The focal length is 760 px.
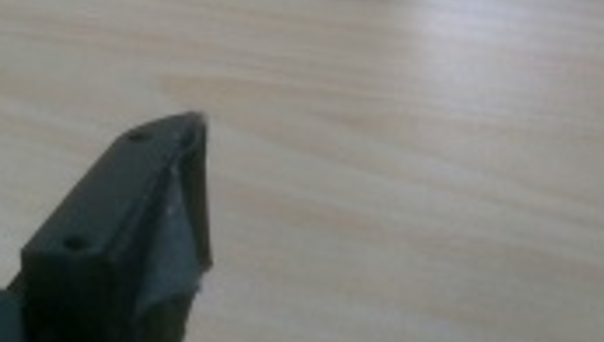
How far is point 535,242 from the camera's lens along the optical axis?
0.554ft

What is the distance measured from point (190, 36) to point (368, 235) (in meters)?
0.092

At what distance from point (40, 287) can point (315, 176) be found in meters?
0.121

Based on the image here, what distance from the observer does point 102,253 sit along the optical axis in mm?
70

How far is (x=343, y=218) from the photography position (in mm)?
178

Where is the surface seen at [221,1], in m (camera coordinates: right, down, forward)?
(-0.025, -0.054, 0.239)

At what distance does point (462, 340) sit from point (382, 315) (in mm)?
17

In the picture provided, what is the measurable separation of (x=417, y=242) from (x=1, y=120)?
11.8 centimetres

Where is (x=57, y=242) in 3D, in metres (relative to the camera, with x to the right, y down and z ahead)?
(-0.022, 0.006, 0.072)

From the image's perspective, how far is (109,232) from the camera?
73mm

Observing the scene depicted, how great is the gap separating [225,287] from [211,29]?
0.305ft

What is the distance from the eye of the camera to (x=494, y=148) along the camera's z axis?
188mm

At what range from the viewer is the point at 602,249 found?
166mm

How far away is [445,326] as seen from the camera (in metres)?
0.157

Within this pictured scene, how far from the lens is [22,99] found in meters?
0.216

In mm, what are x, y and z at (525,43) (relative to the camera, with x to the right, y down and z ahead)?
(65, -37, 213)

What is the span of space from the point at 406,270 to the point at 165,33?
0.110 meters

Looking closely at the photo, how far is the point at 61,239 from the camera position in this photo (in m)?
0.072
